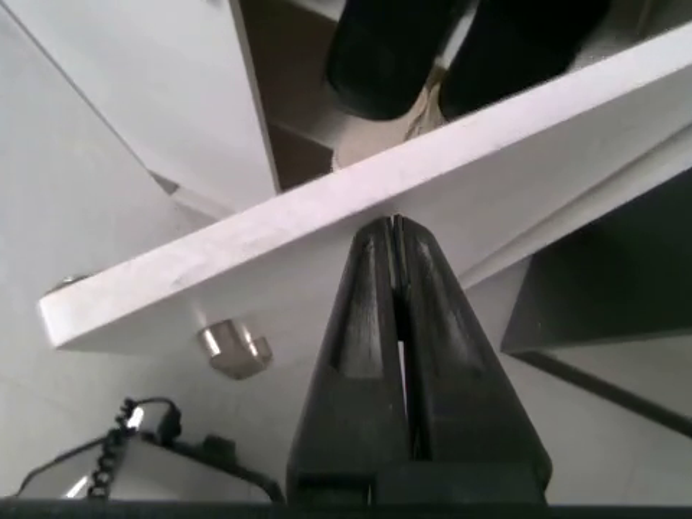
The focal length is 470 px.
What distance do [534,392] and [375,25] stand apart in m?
0.783

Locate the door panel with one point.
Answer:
[506, 144]

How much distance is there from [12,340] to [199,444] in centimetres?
42.2

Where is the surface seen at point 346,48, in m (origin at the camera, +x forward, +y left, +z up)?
(0.384, 0.000, 0.174)

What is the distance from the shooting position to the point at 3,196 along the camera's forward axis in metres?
0.987

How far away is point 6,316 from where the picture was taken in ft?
3.068

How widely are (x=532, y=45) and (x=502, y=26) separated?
28 mm

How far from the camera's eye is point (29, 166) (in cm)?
101.0

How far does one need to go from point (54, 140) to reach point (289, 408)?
768mm

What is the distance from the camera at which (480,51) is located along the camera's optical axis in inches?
14.50

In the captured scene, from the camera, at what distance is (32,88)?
1067 mm

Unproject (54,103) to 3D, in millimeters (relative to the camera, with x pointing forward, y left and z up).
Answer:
(1056, 652, 350)

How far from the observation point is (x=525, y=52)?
1.191ft

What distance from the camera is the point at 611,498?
0.895m

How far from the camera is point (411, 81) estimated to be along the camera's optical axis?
0.379 m
